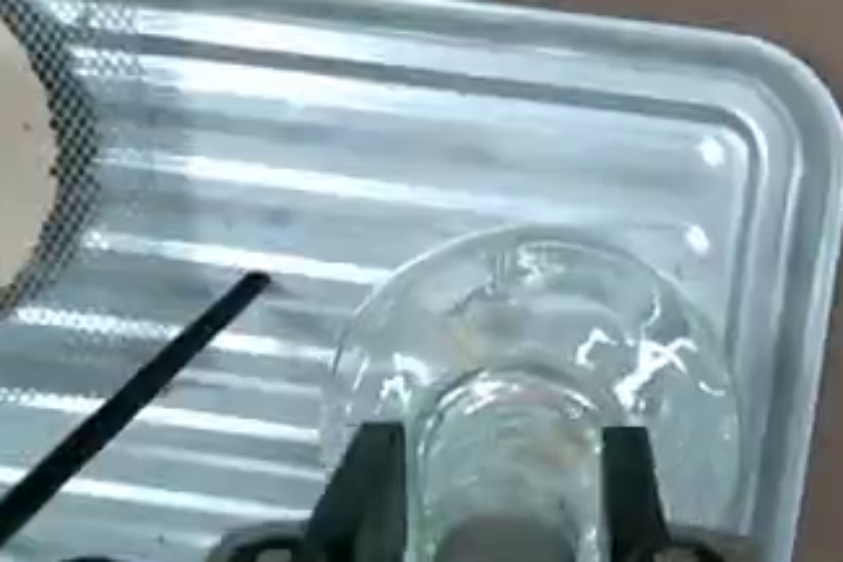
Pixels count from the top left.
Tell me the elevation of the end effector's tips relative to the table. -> approximately 7.8 cm
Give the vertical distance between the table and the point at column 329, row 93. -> approximately 0.0 cm
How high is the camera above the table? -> approximately 22.7 cm
